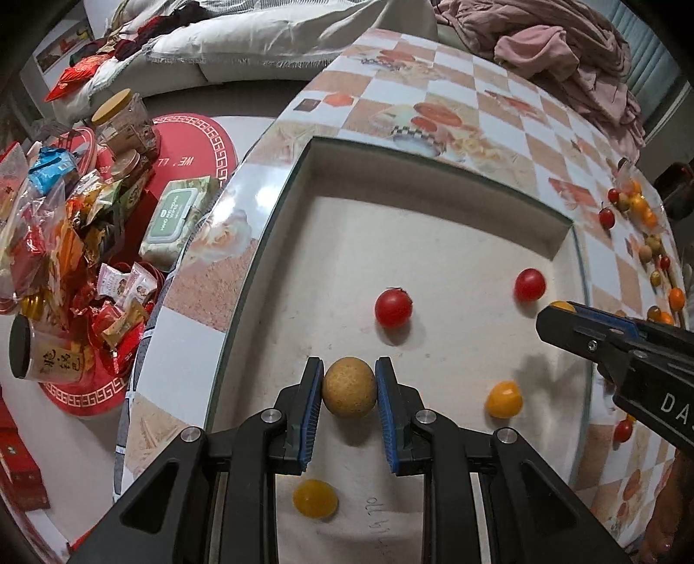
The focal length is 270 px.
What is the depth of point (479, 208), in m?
0.174
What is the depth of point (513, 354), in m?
0.147
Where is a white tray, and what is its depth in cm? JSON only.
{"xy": [434, 234], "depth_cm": 17.1}
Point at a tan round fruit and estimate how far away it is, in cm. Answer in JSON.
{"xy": [349, 388], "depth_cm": 10.4}
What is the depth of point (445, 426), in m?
0.072
